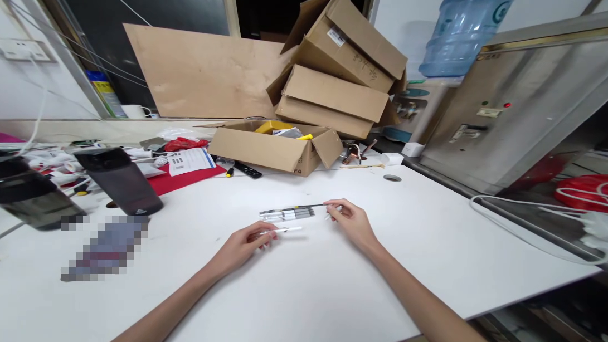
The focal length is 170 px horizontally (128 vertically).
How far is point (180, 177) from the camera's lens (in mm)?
640

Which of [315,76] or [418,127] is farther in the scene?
[418,127]

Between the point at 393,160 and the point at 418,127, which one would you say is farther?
the point at 418,127

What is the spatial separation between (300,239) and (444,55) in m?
1.236

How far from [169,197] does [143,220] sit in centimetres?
11.7

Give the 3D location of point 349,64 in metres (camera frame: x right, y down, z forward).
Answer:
(0.186, -0.572, 0.702)

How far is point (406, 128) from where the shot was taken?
984mm

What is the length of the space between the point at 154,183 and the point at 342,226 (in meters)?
0.648

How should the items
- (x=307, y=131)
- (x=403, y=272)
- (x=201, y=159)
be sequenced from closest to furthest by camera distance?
1. (x=403, y=272)
2. (x=201, y=159)
3. (x=307, y=131)

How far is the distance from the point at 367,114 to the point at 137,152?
0.957m

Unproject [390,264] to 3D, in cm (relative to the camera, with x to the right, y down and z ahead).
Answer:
(14.7, 21.1, 29.3)

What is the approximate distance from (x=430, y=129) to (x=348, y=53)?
59.1 cm

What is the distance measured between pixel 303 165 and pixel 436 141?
59.7 centimetres

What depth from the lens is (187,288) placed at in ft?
0.852

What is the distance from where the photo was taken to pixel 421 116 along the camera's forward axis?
2.876ft

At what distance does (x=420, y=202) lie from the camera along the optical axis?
537 millimetres

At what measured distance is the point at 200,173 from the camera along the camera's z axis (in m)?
0.664

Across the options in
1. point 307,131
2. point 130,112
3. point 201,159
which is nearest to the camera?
point 201,159

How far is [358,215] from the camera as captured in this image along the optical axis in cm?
35.5

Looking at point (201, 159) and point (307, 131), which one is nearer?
point (201, 159)

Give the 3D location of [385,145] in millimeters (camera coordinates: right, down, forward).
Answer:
(481, -197, 1009)

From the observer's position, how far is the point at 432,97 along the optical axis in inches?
31.94

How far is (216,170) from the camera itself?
2.255 ft
